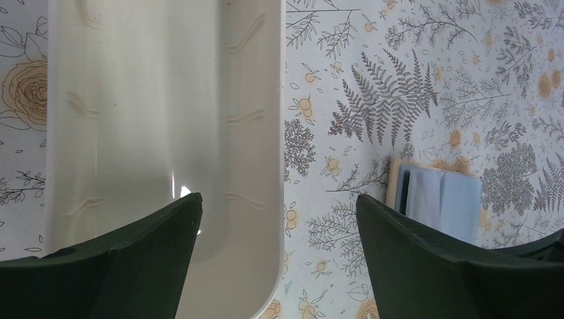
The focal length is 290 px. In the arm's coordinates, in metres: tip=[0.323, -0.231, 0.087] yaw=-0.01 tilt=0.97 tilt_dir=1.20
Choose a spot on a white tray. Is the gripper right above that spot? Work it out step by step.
White tray: pixel (165, 129)
Spot straight below the gripper: (269, 196)
Offset right in the picture ≈ -0.048 m
Offset up in the picture ≈ 0.042 m
Picture right, in the arm's axes = (cos(yaw), sin(yaw)) = (cos(-0.01), sin(-0.01)) = (1.000, -0.010)
Picture up, in the arm's axes = (-sin(yaw), cos(yaw)) = (0.010, 1.000)
Move = offset right · picture right + offset up · picture up = -0.048 · (1.000, -0.010) + 0.042 · (0.010, 1.000) = (-0.048, 0.042) m
Goal = tip + move = (0.323, -0.231) + (-0.048, 0.042) = (0.275, -0.189) m
Length of the move = √((-0.048)² + 0.042²) = 0.064 m
Lined up (within 0.02 m)? 0.064 ≥ 0.02, so no
